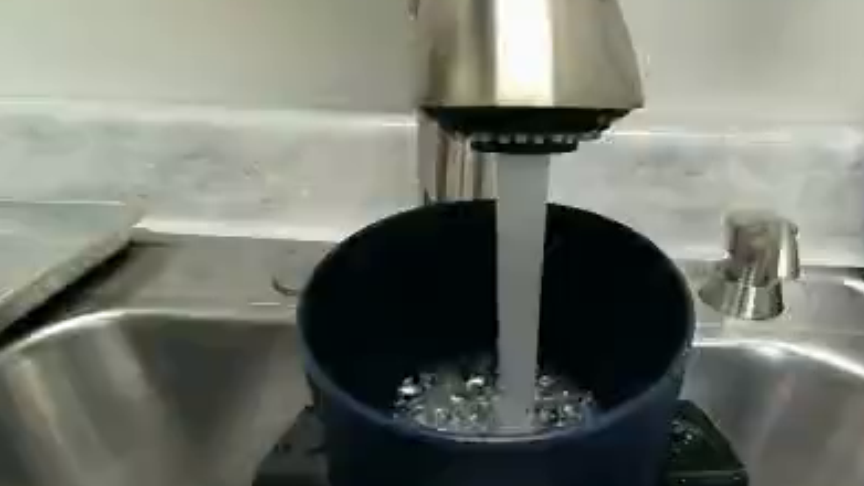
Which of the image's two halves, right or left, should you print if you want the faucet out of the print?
left
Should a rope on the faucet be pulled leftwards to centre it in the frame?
yes
